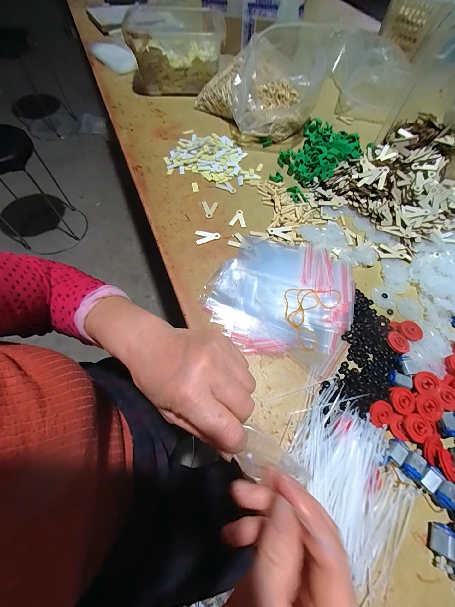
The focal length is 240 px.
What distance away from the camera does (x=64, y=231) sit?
1240mm

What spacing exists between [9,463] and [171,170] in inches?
20.47

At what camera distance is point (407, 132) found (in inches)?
19.98

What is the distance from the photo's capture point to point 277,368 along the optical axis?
331 millimetres

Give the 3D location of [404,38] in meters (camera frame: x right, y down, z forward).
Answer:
(0.514, -0.767, 0.681)

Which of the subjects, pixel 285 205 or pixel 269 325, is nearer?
pixel 269 325

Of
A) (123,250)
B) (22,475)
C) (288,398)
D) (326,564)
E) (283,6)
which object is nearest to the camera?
(326,564)

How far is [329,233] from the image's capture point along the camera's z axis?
440 mm

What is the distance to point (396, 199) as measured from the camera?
18.25 inches

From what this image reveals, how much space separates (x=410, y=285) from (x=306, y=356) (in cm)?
23.4

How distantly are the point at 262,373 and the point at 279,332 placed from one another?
0.066 meters

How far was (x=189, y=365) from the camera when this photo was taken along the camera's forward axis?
180 mm

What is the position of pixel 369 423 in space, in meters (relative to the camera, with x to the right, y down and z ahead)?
(0.173, 0.147, 0.287)

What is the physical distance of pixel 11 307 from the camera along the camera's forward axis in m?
0.242

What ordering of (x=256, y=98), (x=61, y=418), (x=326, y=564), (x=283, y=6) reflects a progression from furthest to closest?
1. (x=283, y=6)
2. (x=256, y=98)
3. (x=61, y=418)
4. (x=326, y=564)

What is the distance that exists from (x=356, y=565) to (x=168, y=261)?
0.438 metres

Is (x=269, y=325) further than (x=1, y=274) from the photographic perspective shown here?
Yes

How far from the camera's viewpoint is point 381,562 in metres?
0.245

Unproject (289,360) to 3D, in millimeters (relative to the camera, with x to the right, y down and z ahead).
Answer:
(88, 82, 336)

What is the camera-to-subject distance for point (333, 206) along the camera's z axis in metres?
0.460

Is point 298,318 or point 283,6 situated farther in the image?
point 283,6

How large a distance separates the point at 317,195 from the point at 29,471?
1.892 feet
